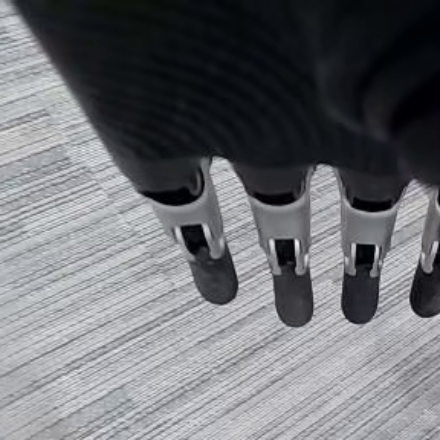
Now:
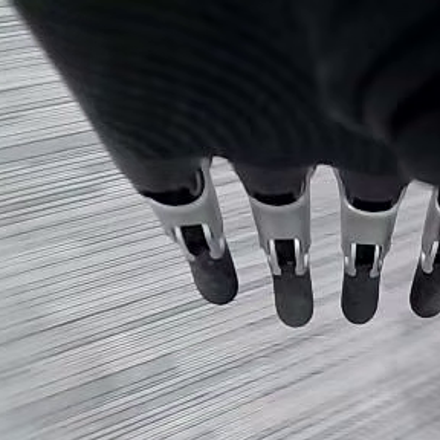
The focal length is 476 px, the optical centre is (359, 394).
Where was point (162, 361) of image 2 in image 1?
[112, 396]
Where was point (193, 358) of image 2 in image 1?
[144, 387]
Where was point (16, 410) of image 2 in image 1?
out of view
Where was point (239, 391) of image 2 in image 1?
[198, 413]
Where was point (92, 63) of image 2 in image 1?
on the gripper
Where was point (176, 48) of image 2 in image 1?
on the gripper
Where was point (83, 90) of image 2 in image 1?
on the gripper
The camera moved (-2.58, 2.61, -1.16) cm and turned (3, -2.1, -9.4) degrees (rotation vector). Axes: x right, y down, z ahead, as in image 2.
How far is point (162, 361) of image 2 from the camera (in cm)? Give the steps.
Match in image 1: (112, 396)
Lens distortion: small
Corrected for the turn = (112, 396) rotated by (-3, 2.1, 9.4) degrees = (135, 382)
Shift in x = 135 - 162 = -27 px
Pixels from centre = 135 - 359 = -224 px
Depth = (focal length * move right - pixels from centre * move ahead) / shift = (476 * (-2.58) - (-224) * (-1.16)) / (-27) = (-1228.08 - 259.84) / (-27) = -1487.92 / (-27) = 55.1 cm
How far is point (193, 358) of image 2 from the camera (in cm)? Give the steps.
Match in image 1: (144, 387)
Lens distortion: small
Corrected for the turn = (144, 387) rotated by (-3, 2.1, 9.4) degrees = (167, 379)
Shift in x = 167 - 193 = -26 px
Pixels from centre = 167 - 359 = -192 px
Depth = (focal length * move right - pixels from centre * move ahead) / shift = (476 * (-2.58) - (-192) * (-1.16)) / (-26) = (-1228.08 - 222.72) / (-26) = -1450.8 / (-26) = 55.8 cm
